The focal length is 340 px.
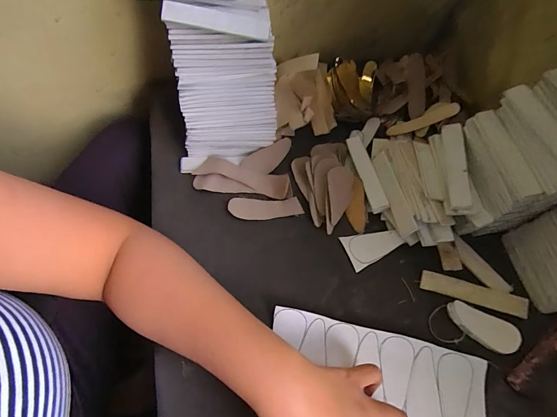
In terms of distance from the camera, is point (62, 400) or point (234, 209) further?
point (234, 209)

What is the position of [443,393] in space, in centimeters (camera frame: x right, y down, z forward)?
(15.5, 17.5, 32.4)

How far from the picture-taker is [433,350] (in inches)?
13.22

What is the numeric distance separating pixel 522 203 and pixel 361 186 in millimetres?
158

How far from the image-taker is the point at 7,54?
1.363 ft

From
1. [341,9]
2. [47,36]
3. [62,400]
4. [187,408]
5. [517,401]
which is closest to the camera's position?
[62,400]

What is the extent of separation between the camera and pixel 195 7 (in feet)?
1.101

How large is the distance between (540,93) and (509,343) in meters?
0.248

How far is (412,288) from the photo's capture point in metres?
0.371

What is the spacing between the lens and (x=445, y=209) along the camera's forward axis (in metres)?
0.366

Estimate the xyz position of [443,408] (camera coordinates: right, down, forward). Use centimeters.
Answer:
(15.2, 18.6, 31.9)

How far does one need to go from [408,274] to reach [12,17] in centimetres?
54.5

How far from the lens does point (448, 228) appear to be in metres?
0.364

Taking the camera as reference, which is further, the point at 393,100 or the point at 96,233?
the point at 393,100

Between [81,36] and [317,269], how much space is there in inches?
16.26

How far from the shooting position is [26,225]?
238 mm

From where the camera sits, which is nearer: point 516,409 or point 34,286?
point 34,286

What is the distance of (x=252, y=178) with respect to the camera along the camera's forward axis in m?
0.409

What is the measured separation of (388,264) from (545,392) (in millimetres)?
180

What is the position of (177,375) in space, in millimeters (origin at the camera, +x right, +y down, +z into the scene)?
(-93, 154, 305)

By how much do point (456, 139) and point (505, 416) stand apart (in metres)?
0.281

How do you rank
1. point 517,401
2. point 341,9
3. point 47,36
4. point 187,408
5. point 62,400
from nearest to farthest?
point 62,400
point 187,408
point 517,401
point 47,36
point 341,9

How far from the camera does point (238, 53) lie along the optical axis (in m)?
0.359
